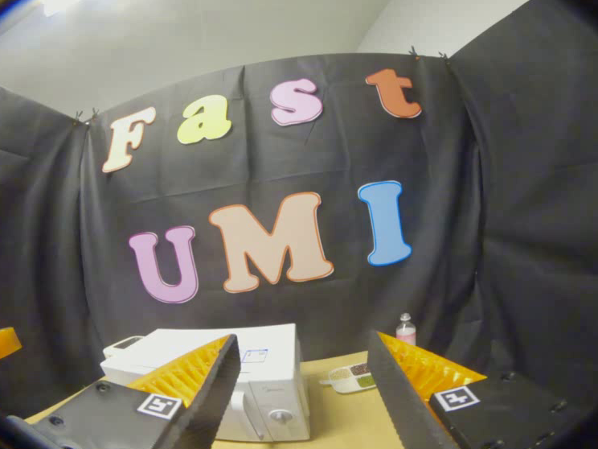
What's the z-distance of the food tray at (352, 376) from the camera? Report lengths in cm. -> Around 63.1 centimeters.
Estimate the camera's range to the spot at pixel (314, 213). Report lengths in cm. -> 85.2 centimeters, roughly.
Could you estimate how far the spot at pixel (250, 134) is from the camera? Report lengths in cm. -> 86.8 centimeters.
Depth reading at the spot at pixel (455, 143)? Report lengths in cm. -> About 82.0 centimeters from the camera.
